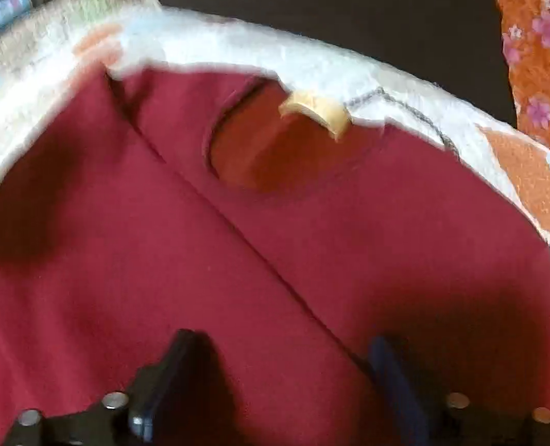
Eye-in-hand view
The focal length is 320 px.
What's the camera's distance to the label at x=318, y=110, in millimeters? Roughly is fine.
The label at x=318, y=110 has a depth from the camera of 180 mm.
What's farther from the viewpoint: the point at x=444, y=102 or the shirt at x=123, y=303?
Between the point at x=444, y=102 and the shirt at x=123, y=303, the one lying at greater depth is the point at x=444, y=102.
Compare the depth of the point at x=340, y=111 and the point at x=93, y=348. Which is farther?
Comparing the point at x=340, y=111 with the point at x=93, y=348, the object at greater depth is the point at x=340, y=111.
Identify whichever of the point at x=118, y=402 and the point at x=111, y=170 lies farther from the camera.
As for the point at x=118, y=402 and the point at x=111, y=170, the farther away is the point at x=111, y=170.
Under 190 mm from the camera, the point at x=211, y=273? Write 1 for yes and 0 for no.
1
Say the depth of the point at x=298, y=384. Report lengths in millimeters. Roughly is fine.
From the lens, the point at x=298, y=384 is about 94 mm away.
